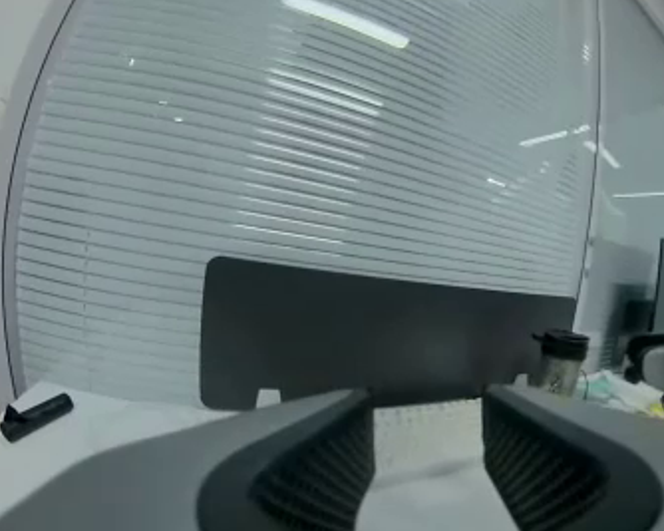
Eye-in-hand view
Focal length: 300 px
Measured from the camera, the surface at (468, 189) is 51 cm away.
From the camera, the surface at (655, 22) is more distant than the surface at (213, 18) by 18 cm.
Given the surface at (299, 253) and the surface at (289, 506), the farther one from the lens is the surface at (299, 253).
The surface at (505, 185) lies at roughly 52 cm from the camera.
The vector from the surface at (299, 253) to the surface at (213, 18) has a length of 40 cm.
